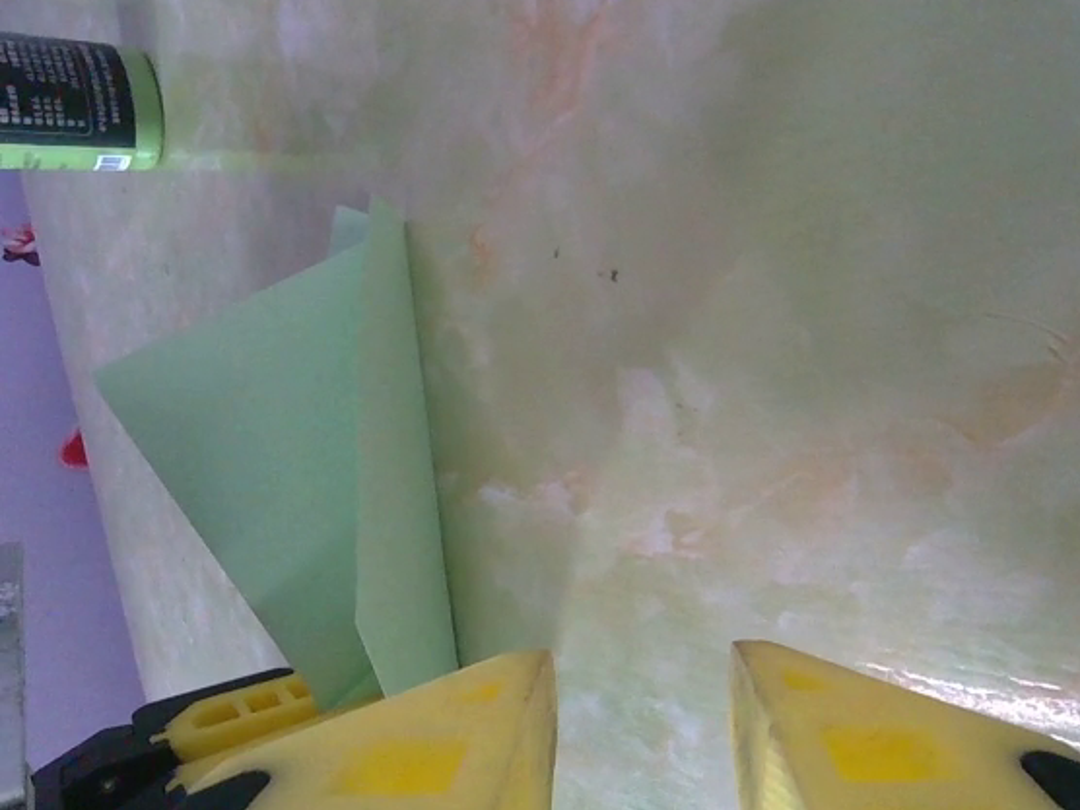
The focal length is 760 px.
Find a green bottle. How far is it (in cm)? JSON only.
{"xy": [80, 101], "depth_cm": 28.9}
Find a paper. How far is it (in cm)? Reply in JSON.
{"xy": [278, 420], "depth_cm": 18.7}
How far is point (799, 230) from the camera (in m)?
0.116
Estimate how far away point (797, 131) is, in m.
0.113
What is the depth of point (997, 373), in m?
0.099
